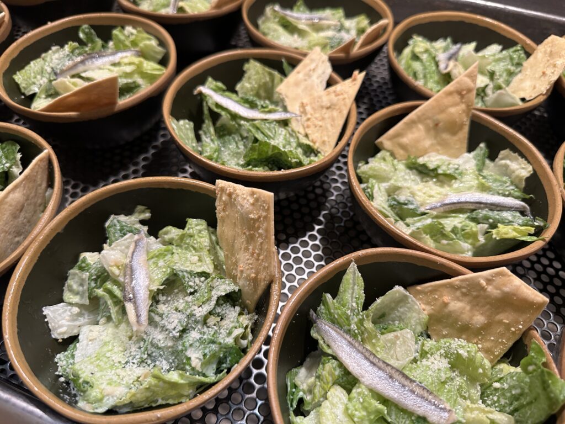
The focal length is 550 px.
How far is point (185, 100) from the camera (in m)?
0.356
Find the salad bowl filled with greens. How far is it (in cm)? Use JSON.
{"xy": [262, 116], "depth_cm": 34.8}
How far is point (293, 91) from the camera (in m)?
0.363
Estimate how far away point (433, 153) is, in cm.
35.4
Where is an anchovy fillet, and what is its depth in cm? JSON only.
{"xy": [241, 108], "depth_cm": 35.2}
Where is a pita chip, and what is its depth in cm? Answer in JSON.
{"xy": [480, 308], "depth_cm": 26.7}
